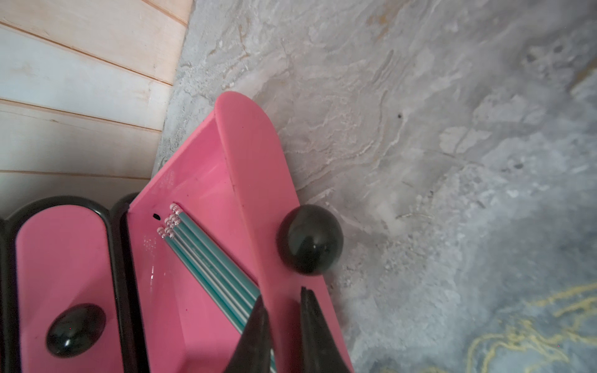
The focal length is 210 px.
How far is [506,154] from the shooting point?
0.288 ft

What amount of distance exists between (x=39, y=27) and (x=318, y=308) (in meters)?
0.322

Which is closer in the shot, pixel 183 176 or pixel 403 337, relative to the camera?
pixel 403 337

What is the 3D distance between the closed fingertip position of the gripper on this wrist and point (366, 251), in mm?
55

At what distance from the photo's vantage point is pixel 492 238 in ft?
0.298

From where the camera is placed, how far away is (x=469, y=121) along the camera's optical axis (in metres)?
0.094

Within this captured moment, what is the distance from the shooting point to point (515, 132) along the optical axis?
0.283ft

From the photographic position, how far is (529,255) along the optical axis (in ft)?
0.278

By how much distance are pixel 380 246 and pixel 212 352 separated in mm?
166

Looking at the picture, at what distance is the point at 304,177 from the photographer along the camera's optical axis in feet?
0.476

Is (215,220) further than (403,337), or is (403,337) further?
(215,220)

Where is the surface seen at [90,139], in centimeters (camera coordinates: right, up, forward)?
(-24.2, 5.2, 25.7)

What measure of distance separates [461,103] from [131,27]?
0.313 m

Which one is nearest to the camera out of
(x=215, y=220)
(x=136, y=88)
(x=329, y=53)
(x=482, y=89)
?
(x=482, y=89)

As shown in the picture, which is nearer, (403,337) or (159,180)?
(403,337)

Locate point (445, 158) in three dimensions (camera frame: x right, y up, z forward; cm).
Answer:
(7.6, 1.1, 10.0)

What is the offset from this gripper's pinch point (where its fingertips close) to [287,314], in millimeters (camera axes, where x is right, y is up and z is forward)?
(-1, 2, -13)

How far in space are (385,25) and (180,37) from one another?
25.9cm

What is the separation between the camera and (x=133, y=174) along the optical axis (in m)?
0.309

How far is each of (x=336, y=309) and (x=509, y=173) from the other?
0.362 ft

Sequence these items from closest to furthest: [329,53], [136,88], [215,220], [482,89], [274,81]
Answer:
[482,89]
[329,53]
[274,81]
[215,220]
[136,88]

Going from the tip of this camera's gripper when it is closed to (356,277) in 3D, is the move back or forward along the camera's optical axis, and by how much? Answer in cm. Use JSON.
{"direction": "forward", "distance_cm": 3.0}

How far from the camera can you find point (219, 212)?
0.577ft

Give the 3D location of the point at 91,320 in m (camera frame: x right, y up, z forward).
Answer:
(-0.152, -0.100, 0.162)

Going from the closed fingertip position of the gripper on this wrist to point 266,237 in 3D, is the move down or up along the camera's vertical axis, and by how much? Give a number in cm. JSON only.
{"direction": "up", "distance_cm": 2.9}

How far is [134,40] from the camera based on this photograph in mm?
237

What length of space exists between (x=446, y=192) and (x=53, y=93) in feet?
1.165
